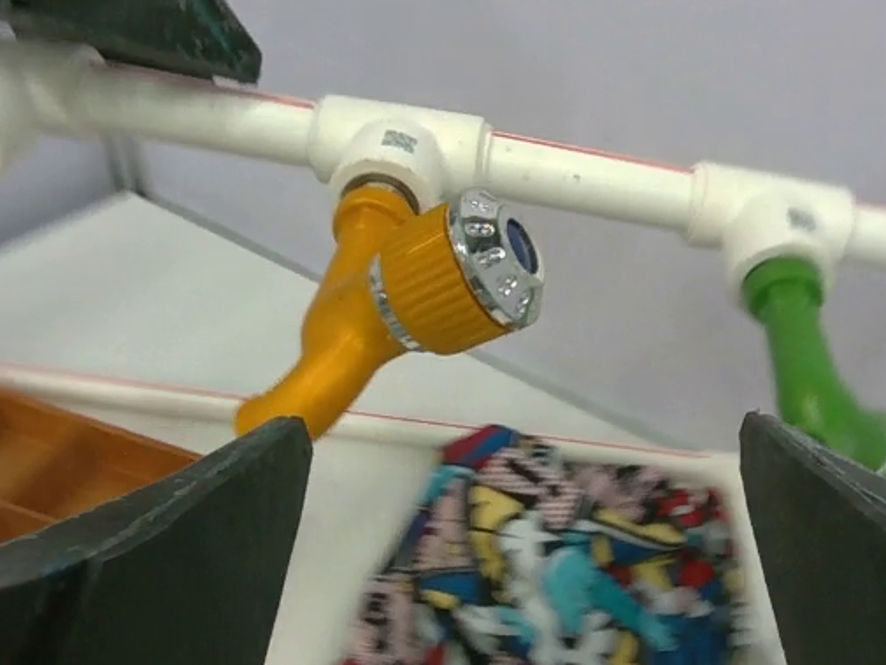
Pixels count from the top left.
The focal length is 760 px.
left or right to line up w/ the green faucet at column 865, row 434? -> Right, I think.
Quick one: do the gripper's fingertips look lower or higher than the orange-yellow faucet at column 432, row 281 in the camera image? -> The gripper's fingertips are lower in the camera image.
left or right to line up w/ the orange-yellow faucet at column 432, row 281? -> Left, I think.
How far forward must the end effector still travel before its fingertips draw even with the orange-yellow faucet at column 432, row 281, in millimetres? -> Something like 49 millimetres.
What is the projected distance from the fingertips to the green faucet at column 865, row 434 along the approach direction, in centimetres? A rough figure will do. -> 4 centimetres ahead.
